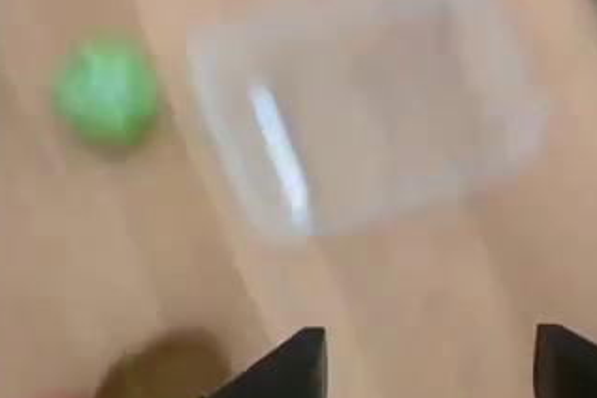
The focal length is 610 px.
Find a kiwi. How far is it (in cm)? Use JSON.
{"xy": [159, 381], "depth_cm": 28.2}
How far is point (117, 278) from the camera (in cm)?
32.4
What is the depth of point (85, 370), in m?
0.315
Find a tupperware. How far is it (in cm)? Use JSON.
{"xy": [368, 99], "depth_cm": 36.9}
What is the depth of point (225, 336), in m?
0.332
